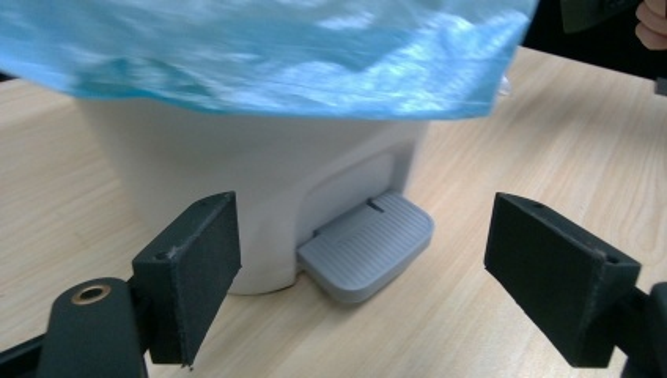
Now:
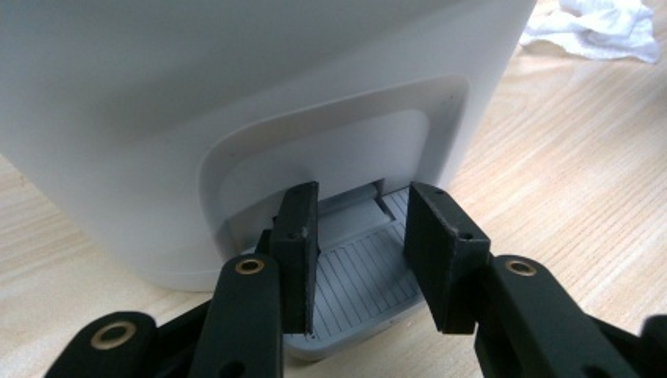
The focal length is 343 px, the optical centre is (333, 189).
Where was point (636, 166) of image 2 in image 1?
[510, 164]
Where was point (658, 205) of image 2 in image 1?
[525, 186]
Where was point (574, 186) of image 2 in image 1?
[478, 183]
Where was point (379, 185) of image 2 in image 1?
[369, 200]
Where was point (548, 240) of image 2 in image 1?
[470, 218]
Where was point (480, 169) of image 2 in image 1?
[421, 181]
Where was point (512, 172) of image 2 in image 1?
[440, 180]
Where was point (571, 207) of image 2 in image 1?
[479, 195]
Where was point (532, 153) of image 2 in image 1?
[450, 166]
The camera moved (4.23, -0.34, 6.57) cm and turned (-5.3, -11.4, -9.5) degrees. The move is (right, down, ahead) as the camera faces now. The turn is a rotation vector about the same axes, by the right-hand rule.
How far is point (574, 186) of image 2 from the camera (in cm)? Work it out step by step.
In image 1: (478, 183)
Lens distortion: small
Corrected for the turn = (478, 183) rotated by (5.3, 11.4, 9.5) degrees = (569, 182)
Parallax in x = 569 - 574 = -5 px, too small to triangulate
Estimated depth ≈ 16.0 cm
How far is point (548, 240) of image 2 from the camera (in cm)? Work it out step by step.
In image 1: (470, 218)
Lens distortion: small
Corrected for the turn = (470, 218) rotated by (5.3, 11.4, 9.5) degrees = (551, 218)
Parallax in y = 218 - 240 = -22 px
Pixels from centre = 218 - 189 = 29 px
Depth = (focal length * move down - pixels from centre * move ahead) / parallax = (343 * (-0.34) - 29 * 6.57) / (-22) = (-116.62 - 190.53) / (-22) = -307.15 / (-22) = 14.0 cm
